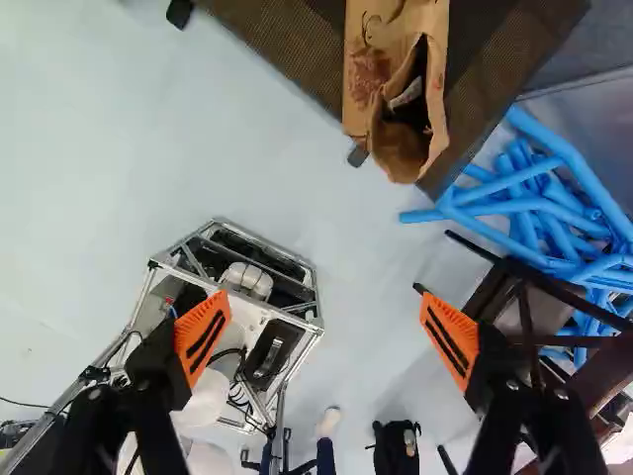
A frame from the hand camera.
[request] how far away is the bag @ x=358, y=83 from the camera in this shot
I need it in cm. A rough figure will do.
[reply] 42 cm
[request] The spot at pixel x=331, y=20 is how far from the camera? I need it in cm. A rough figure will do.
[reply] 43 cm
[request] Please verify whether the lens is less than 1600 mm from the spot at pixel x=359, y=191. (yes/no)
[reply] yes
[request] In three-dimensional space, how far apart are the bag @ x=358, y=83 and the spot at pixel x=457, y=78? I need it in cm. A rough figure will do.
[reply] 22 cm
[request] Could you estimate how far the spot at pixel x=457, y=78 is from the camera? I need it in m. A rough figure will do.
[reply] 0.47 m
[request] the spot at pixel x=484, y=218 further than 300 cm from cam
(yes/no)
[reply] no
